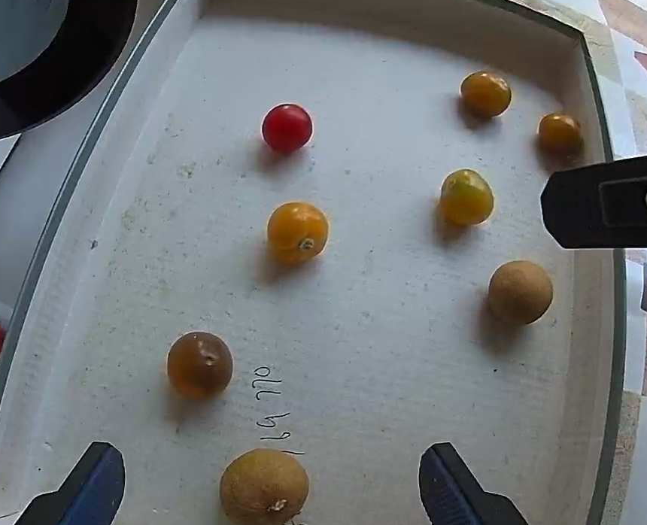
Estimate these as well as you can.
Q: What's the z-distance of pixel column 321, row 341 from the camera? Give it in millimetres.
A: approx. 164 millimetres
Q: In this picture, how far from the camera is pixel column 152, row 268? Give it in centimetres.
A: approx. 17.2 centimetres
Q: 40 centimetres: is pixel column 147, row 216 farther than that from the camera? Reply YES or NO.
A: NO
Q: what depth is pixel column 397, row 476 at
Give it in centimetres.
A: approx. 14.9 centimetres
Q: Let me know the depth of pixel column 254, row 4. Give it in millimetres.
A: approx. 232 millimetres
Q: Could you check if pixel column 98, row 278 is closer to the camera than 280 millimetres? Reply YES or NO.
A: YES
